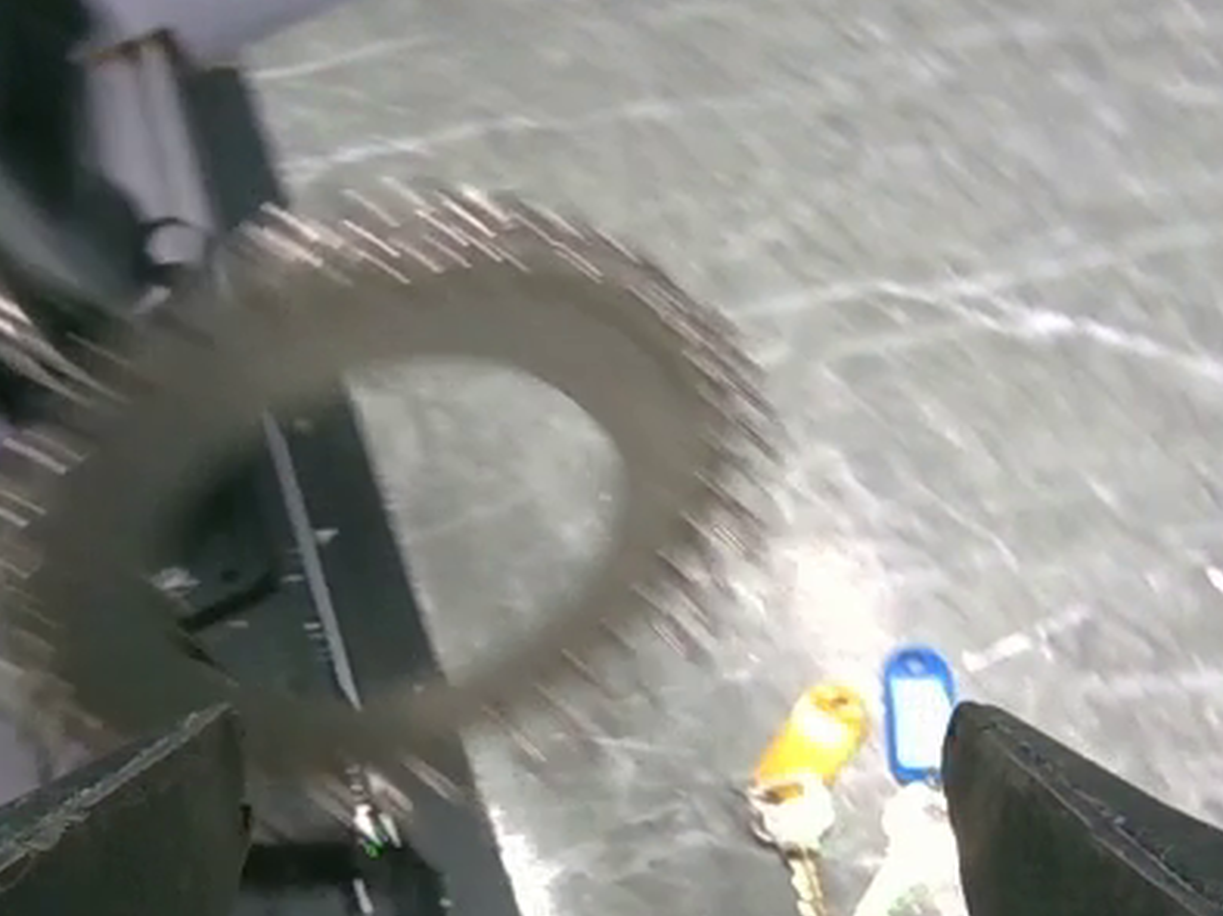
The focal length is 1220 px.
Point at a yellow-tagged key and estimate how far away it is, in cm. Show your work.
Pixel: (830, 725)
Opposite edges: (793, 778), (850, 689)
Size in pixels = √((850 − 793)² + (778 − 689)²) = 106 px
Actual size ≈ 3.6 cm
Distance = focal length × actual size ÷ size in pixels = 1220 × 3.6 ÷ 106 = 41.4 cm
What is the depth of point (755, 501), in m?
0.45
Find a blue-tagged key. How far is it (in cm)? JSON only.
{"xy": [917, 687], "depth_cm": 40.3}
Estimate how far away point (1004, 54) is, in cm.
53.7
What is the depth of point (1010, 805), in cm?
12.5
